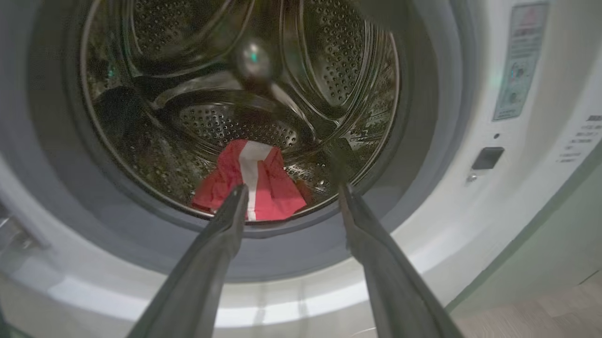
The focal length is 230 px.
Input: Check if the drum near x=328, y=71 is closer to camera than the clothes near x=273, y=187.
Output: No.
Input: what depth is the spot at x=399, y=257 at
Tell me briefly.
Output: The camera is 6.6 cm from the spot at x=399, y=257.
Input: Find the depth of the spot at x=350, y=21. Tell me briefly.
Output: Somewhere near 46.0 cm.
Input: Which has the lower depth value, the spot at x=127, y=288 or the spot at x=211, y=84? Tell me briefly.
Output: The spot at x=127, y=288 is in front.
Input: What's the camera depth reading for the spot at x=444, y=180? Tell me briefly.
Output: Around 21.3 cm.
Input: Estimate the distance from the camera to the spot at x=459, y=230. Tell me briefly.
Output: Its depth is about 25.0 cm.
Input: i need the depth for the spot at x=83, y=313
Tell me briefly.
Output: It's 24.1 cm away.
